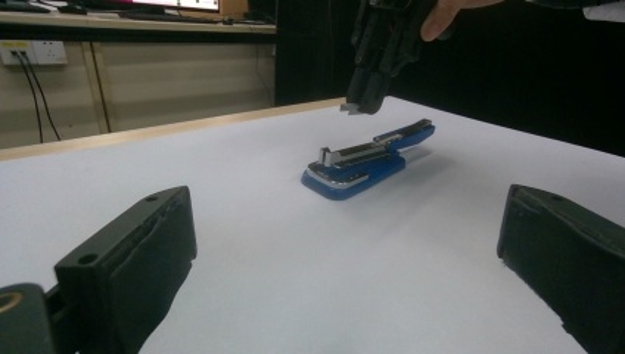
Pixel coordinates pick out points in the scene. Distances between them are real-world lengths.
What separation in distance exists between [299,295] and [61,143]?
348mm

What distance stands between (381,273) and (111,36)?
1274 millimetres

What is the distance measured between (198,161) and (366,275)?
0.755ft

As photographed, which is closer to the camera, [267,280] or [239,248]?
[267,280]

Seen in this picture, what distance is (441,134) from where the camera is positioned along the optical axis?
519 mm

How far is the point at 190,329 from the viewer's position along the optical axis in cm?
17.6

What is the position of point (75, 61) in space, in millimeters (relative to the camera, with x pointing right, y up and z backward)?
(-864, 424, -1157)

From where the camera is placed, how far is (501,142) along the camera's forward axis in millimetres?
515

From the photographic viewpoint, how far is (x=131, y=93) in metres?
1.31

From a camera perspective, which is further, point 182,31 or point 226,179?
point 182,31

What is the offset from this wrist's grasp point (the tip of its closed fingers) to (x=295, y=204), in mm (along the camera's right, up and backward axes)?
(-25, -17, -184)

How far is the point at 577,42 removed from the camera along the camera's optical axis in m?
0.66

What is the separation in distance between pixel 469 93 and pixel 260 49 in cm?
110.4

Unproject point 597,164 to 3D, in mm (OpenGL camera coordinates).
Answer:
(418, 19, -465)

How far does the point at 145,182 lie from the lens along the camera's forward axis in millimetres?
309

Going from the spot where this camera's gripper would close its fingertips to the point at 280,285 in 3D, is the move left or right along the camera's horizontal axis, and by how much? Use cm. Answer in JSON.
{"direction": "left", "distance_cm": 3.0}

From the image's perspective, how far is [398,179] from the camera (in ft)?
1.19

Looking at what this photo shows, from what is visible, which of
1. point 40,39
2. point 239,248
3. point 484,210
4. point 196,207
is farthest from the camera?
point 40,39

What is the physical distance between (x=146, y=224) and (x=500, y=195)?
0.37 metres

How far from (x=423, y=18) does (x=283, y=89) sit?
4.111 ft

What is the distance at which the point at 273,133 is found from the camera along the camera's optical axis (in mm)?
458

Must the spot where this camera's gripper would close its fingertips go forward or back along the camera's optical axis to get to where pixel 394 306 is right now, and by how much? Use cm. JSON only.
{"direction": "forward", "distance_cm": 8.7}

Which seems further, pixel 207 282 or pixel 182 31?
pixel 182 31

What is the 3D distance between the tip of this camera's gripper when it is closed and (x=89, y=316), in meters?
0.08

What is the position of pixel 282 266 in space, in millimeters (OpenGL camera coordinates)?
(-21, -62, -224)

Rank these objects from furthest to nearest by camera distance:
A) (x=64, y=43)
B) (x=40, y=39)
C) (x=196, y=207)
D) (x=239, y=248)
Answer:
(x=64, y=43), (x=40, y=39), (x=196, y=207), (x=239, y=248)

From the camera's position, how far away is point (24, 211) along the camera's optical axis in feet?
0.84
